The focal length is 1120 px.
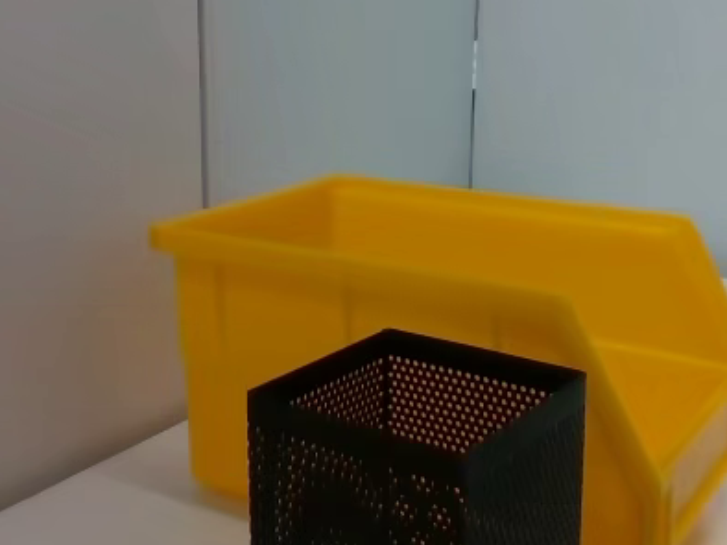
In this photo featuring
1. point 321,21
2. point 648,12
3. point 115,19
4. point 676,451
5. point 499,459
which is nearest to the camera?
point 499,459

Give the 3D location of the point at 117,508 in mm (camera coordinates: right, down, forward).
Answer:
(-101, 97, 467)

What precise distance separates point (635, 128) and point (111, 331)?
486mm

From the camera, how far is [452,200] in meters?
0.511

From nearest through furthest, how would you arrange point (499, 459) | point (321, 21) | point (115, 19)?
point (499, 459) < point (115, 19) < point (321, 21)

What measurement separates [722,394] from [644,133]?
0.449 m

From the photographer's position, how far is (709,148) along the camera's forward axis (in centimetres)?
83.6

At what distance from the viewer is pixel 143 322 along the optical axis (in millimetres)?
535

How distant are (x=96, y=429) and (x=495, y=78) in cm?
48.8

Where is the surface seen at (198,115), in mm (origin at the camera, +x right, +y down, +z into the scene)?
(-81, -77, 550)

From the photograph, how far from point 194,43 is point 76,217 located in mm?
111

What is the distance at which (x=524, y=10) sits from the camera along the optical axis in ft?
2.830

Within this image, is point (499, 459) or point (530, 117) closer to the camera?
point (499, 459)

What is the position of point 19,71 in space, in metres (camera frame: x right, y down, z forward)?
(-0.135, -0.079, 0.441)

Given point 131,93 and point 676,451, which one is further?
point 131,93

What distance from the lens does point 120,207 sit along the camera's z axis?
508 mm

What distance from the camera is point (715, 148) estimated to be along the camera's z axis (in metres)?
0.834

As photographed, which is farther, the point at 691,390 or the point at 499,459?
the point at 691,390

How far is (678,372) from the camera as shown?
47.0 centimetres

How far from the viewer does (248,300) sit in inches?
17.03

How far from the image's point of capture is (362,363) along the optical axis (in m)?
0.348

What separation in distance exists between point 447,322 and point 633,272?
0.408 ft
